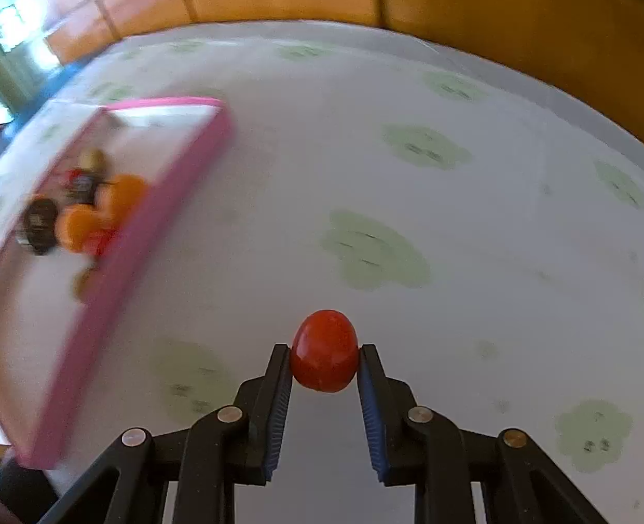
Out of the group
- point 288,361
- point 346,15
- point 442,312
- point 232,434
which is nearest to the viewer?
point 232,434

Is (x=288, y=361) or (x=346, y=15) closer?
(x=288, y=361)

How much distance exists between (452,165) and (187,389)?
0.723 ft

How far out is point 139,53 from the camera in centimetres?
41.4

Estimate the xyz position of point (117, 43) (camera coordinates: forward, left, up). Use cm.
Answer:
(53.0, 51.0, 54.8)

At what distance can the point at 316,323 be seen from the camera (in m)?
0.117

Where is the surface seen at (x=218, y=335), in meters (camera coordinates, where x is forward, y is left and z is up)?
(0.166, 0.057, -0.040)

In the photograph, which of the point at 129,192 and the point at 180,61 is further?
the point at 180,61

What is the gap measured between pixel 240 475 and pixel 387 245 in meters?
0.146

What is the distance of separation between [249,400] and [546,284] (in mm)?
174

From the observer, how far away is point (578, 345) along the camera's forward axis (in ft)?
0.451

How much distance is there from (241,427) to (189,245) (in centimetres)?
15.0

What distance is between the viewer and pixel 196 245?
0.195 meters

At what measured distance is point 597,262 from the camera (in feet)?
0.516

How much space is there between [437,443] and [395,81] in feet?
0.939

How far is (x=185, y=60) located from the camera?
338 mm

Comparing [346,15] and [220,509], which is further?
[346,15]

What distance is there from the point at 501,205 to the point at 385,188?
0.079 m

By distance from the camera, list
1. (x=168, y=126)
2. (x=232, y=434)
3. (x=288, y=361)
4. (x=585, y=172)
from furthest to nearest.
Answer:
1. (x=168, y=126)
2. (x=585, y=172)
3. (x=288, y=361)
4. (x=232, y=434)

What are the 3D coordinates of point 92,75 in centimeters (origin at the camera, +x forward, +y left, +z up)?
(43.9, 46.8, 38.4)

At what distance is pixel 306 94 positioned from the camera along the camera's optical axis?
0.840 feet

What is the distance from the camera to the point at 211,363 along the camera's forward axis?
0.523ft

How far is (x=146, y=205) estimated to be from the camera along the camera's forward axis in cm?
17.6
